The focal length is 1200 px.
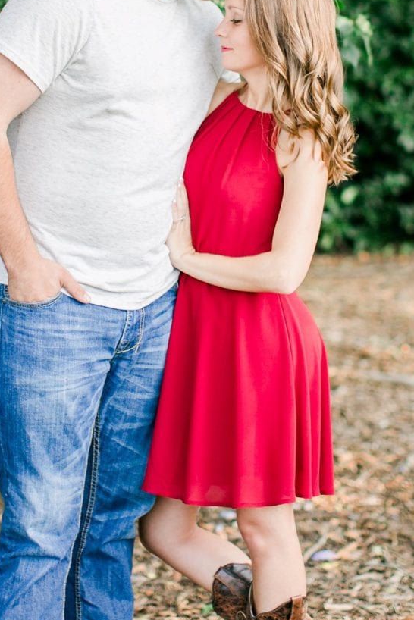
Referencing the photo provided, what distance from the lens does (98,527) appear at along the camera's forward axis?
107 inches

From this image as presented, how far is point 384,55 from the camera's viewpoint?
7.86m

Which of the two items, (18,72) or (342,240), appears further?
(342,240)

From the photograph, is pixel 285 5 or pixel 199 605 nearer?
pixel 285 5

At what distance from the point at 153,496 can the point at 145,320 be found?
47 cm

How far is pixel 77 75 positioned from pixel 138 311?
53 cm

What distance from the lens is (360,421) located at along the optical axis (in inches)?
195

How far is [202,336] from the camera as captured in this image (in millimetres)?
2622

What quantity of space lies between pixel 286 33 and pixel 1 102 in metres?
0.65

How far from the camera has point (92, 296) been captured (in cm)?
247

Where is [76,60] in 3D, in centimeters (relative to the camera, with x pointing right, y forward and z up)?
(-26, 232, 49)

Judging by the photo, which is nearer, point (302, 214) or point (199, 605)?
point (302, 214)

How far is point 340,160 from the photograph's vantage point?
258 cm

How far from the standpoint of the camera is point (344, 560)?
3777 mm

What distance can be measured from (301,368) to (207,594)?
122cm

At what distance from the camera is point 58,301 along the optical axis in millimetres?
2428

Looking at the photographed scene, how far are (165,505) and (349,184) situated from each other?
18.0 feet

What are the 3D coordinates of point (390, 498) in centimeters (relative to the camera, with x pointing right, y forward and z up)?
(63, 423, -64)

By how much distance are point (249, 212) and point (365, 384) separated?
2934 millimetres

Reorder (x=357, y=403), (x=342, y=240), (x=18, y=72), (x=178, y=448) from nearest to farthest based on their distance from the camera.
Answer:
(x=18, y=72) → (x=178, y=448) → (x=357, y=403) → (x=342, y=240)

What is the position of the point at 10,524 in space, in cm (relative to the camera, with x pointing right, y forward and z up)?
(-40, 248, -43)

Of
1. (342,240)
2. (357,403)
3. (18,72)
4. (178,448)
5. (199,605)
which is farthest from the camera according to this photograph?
(342,240)

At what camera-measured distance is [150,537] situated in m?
2.87
